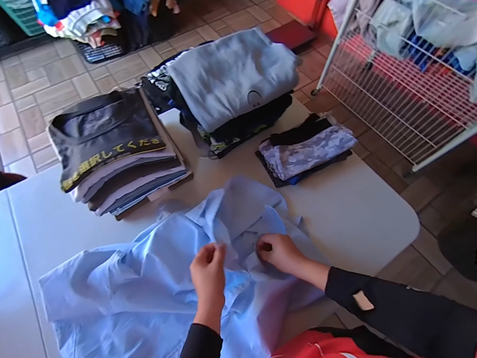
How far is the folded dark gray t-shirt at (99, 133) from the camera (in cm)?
46.2
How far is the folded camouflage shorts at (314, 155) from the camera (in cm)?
61.1
